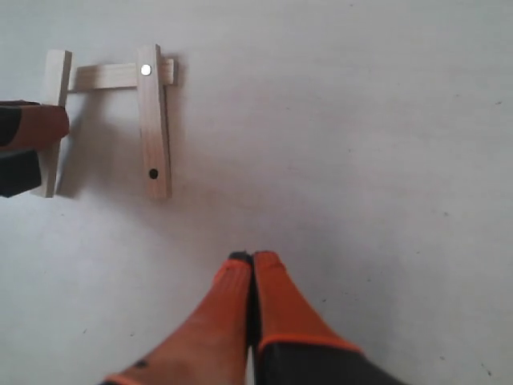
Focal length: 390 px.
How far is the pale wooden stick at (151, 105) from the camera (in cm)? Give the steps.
Physical size ≈ 10.8 cm
Edges: (146, 45), (159, 197)
Size in pixels = sqrt((159 - 146)^2 + (197 - 45)^2) = 153 px
Distance from the camera = focal length * physical size / size in pixels = 390 * 10.8 / 153 = 27.5 cm
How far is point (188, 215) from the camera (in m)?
0.278
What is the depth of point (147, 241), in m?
0.285
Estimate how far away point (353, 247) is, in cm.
24.2
